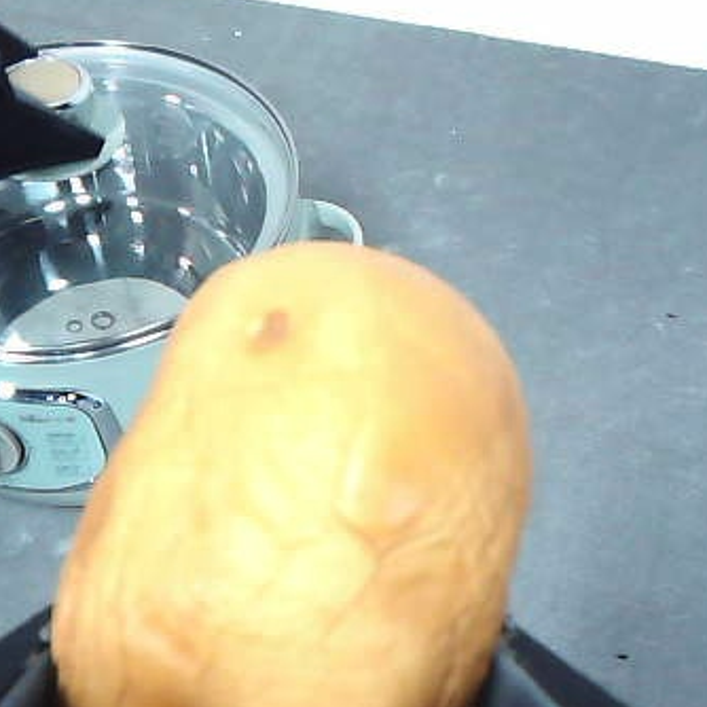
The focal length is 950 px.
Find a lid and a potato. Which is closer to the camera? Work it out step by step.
Lid: at (30, 267), depth ≈ 58.4 cm
Potato: at (284, 595), depth ≈ 9.4 cm
Depths: 9.4 < 58.4
Closer to the camera: potato
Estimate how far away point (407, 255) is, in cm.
64.3
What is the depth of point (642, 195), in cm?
67.3
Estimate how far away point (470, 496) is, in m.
0.100
